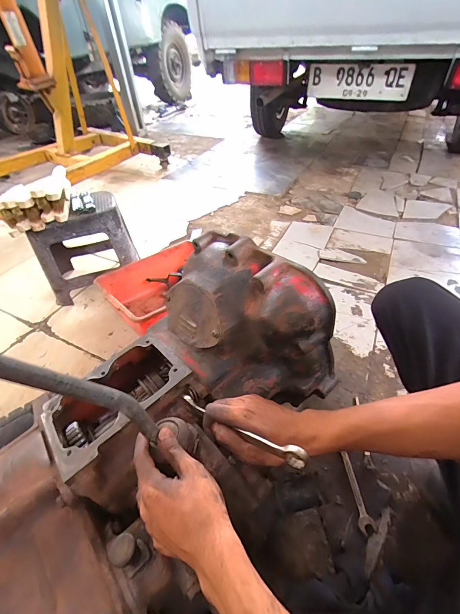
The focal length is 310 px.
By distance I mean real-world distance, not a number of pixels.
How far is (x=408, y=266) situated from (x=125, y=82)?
7.923ft

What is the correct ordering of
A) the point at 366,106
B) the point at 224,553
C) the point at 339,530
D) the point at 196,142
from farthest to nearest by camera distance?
1. the point at 196,142
2. the point at 366,106
3. the point at 339,530
4. the point at 224,553

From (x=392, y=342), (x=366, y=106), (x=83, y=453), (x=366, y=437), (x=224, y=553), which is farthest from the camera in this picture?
(x=366, y=106)

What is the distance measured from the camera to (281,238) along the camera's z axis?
132.5cm

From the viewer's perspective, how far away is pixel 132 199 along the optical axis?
6.136 feet

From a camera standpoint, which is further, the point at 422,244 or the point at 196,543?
the point at 422,244

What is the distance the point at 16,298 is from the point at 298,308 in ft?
3.75

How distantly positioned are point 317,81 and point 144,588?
5.968ft

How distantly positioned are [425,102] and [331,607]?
6.779 ft

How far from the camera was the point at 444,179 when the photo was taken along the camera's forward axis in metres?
1.68

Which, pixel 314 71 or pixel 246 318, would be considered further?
pixel 314 71

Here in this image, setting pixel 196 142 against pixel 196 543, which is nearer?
pixel 196 543

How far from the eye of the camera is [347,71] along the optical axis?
4.409 ft

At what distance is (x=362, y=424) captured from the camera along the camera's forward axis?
34.4cm

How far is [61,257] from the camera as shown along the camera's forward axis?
119.7 centimetres

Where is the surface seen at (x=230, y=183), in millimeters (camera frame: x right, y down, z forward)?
(1, -690, 1717)

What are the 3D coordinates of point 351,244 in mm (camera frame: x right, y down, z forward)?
(496, -257, 1255)

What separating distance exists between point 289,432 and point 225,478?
0.10 meters

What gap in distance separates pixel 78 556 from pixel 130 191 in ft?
6.02

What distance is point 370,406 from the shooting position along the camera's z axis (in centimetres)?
36.2

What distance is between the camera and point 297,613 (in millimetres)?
343

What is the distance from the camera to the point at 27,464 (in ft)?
1.33

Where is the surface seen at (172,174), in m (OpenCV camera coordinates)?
(-0.368, -0.852, 1.971)
